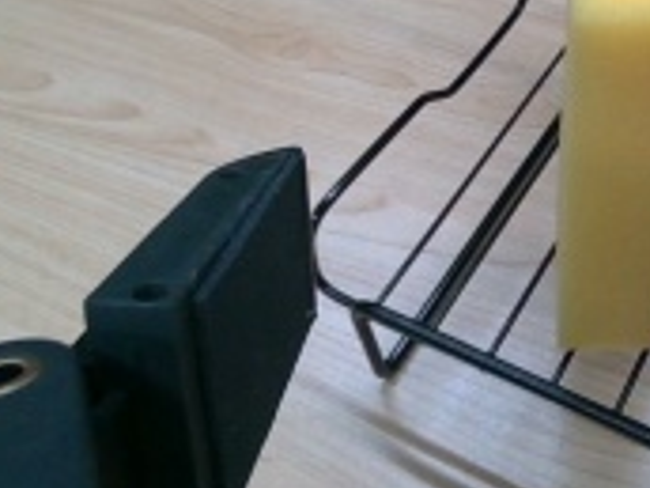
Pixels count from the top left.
Input: Tell me how far into the scene the surface at x=43, y=149 sits, measured from the camera. (in centimeters) No need to be exact.
Output: Its depth is about 35 cm.
Input: Is the surface at x=232, y=452 nearer to the point the photo was taken from than the sponge at x=640, y=81? (Y/N)
Output: Y.
Input: the surface at x=221, y=247 further than 5.7 cm from cam
(Y/N)
Output: Y.
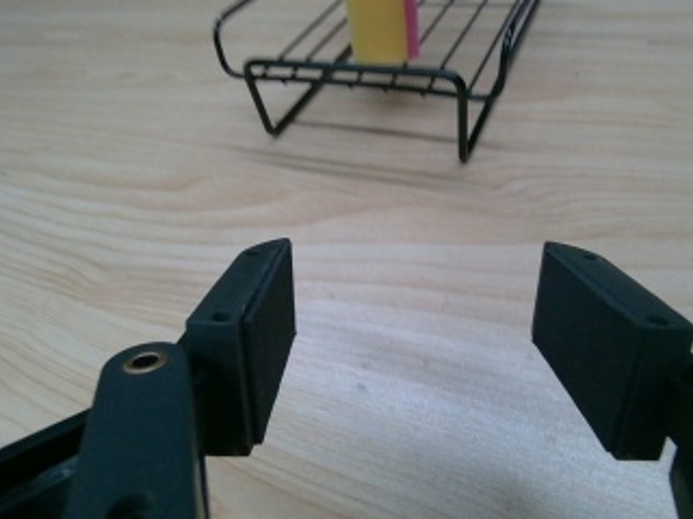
Input: Tell me how far into the scene the surface at x=639, y=483 sits, measured from the camera. (in centimeters) No need to be exact.
Output: Its depth is about 12 cm.
Input: Is the surface at x=157, y=293 nearer to the point the photo was taken from than the surface at x=419, y=130? (Y/N)
Output: Y.
Input: the surface at x=427, y=217 further than 27 cm from cam
(Y/N)
Output: N.
